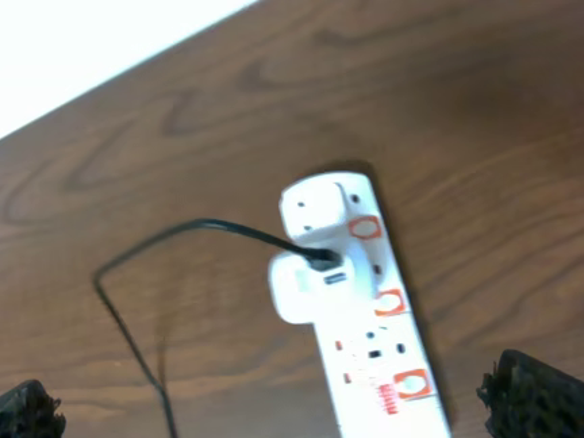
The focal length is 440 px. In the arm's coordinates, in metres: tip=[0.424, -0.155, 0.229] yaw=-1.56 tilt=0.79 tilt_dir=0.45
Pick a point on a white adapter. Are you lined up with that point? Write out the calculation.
White adapter: at (348, 298)
Spot straight below the gripper: (387, 376)
Offset right in the image ~ -0.016 m
Offset up in the image ~ 0.048 m
Image right, in the arm's axes = (cos(yaw), sin(yaw)) = (cos(-1.56), sin(-1.56)) = (0.011, -1.000)
Image up, in the arm's axes = (-sin(yaw), cos(yaw)) = (1.000, 0.011)
Move = offset right * image right + offset up * image up = -0.016 * (0.011, -1.000) + 0.048 * (1.000, 0.011) = (0.048, 0.017) m
New position = tip + move = (0.424, -0.155) + (0.048, 0.017) = (0.472, -0.138) m
Length of the move = sqrt(0.048**2 + 0.017**2) = 0.051 m
Lined up (within 0.02 m)? 0.051 >= 0.02, so no
